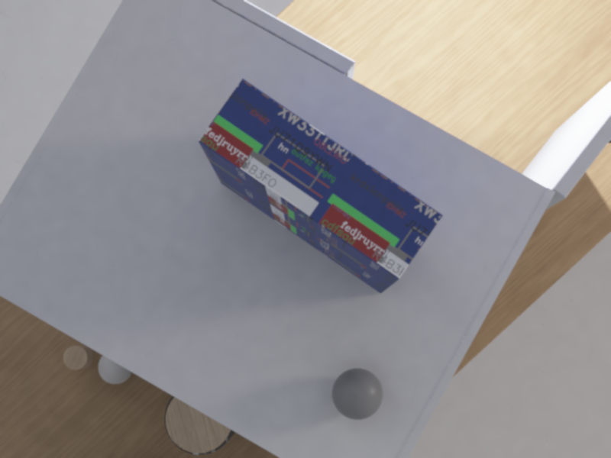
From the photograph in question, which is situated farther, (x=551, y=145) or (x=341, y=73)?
(x=551, y=145)

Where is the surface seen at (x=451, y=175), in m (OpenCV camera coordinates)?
(0.127, -0.047, 1.064)

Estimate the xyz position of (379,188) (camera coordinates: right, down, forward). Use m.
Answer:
(0.051, -0.028, 0.841)

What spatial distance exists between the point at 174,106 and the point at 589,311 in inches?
65.99

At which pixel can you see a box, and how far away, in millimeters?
(316, 188), 841 millimeters

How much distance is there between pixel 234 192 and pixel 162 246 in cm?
7.7

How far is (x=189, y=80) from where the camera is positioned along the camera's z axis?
107.3 centimetres

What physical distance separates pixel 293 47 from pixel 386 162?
0.130m

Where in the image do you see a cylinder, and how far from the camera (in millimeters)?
(78, 357), 1604 millimeters

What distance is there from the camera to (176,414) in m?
1.514

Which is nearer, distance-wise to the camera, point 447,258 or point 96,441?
point 447,258

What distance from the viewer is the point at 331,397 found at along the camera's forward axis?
1.046 meters

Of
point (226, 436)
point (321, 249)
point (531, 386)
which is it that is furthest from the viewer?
point (531, 386)

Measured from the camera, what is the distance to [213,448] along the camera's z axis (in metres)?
1.511

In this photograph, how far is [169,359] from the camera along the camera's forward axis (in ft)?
3.445

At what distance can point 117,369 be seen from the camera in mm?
1602

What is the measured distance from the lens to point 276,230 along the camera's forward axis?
106.0 cm

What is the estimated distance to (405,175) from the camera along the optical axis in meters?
1.065

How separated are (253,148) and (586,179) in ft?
3.029
